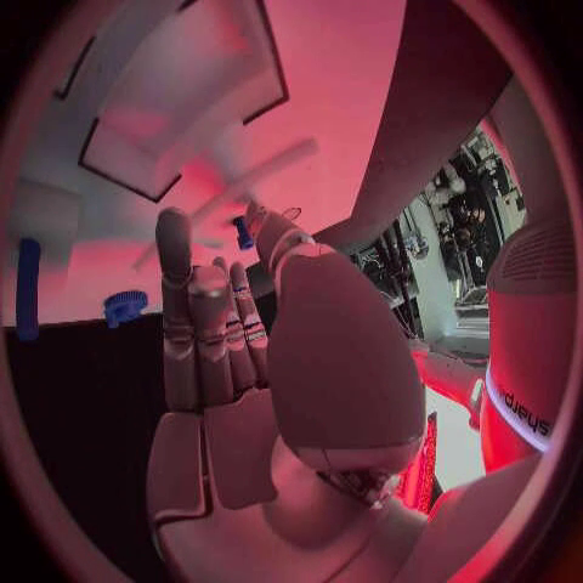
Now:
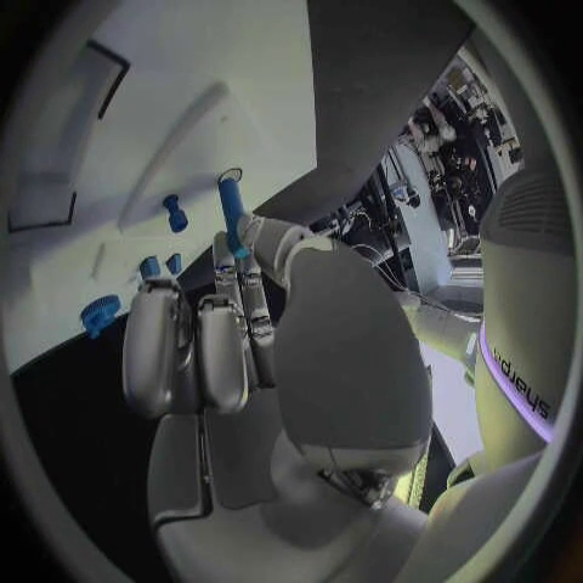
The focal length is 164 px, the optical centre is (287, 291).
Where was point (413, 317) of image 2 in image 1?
[420, 362]
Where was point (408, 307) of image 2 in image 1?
[417, 352]
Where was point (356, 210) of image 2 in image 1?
[367, 257]
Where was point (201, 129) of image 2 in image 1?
[288, 169]
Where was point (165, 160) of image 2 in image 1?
[253, 184]
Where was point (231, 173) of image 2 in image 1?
[293, 210]
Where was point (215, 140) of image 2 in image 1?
[294, 181]
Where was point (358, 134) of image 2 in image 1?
[388, 192]
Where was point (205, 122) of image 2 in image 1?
[293, 164]
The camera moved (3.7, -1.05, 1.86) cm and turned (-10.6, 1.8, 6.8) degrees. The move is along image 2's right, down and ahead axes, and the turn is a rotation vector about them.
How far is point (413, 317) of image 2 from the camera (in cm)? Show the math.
In image 1: (420, 362)
Lens distortion: too large to triangulate
Estimated depth ≈ 40.0 cm
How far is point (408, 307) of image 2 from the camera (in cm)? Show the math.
In image 1: (417, 352)
Lens distortion: too large to triangulate
Estimated depth ≈ 40.8 cm
